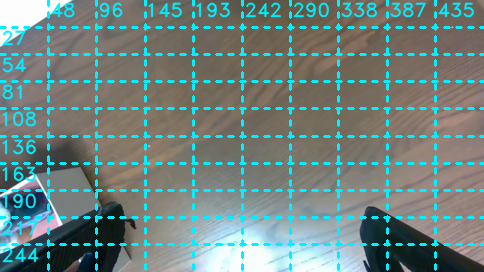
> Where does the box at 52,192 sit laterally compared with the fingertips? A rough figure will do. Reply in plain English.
11 inches to the left.
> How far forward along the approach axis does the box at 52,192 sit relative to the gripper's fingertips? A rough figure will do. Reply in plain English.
About 8 inches along the axis.
